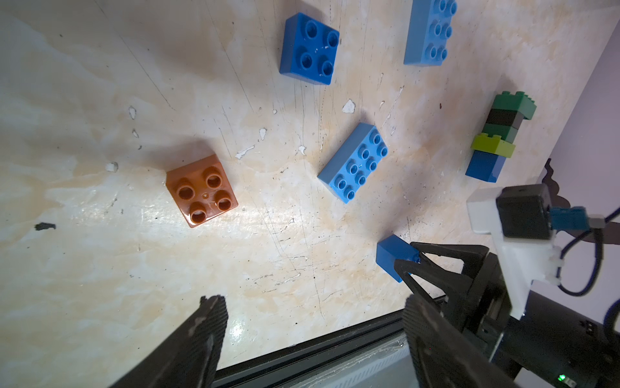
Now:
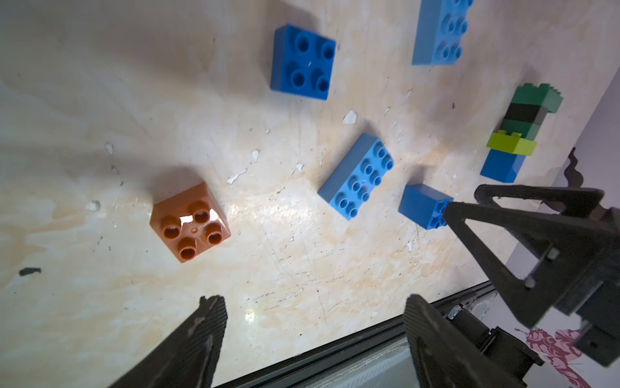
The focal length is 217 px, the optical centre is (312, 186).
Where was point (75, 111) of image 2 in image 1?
[105, 74]
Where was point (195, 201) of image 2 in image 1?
[208, 167]
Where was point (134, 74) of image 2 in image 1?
[161, 46]
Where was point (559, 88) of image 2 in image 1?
[532, 97]
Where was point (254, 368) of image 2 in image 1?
[249, 356]
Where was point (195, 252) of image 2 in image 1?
[205, 216]
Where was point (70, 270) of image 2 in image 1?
[82, 230]
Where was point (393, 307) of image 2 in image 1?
[386, 303]
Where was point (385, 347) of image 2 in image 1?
[377, 345]
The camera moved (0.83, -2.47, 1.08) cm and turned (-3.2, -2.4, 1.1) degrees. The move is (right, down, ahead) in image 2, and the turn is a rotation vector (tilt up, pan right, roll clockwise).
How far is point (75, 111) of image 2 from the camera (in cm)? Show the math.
Same point in image 1: (105, 74)
Lens distortion: small, but non-square pixels can throw off triangulation
Depth: about 9.8 cm
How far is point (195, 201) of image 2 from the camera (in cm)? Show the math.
Same point in image 1: (208, 167)
Lens distortion: small
With the camera's turn undone = (208, 167) rotated by (3.2, 2.4, -1.1) degrees = (218, 157)
Shift in y = 157 - 201 = -44 px
Pixels from centre = 157 - 186 = -29 px
Depth = (focal length * move down - pixels from centre * move ahead) / shift = (217 * (-2.47) - (-29) * 1.08) / (-44) = (-535.99 - (-31.32)) / (-44) = -504.67 / (-44) = 11.5 cm
